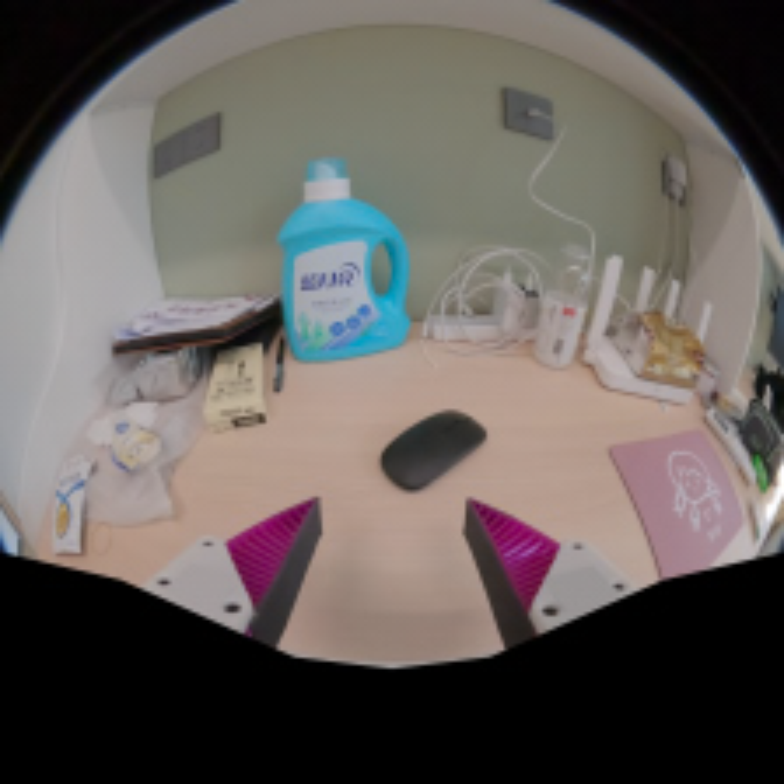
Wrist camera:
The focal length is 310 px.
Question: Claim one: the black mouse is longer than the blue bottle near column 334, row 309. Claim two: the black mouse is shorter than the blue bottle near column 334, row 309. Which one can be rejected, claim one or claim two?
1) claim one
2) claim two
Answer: 1

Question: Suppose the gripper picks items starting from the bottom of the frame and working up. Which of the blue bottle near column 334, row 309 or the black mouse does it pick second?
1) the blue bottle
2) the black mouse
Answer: 1

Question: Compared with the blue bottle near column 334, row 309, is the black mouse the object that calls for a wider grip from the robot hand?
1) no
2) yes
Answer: 1

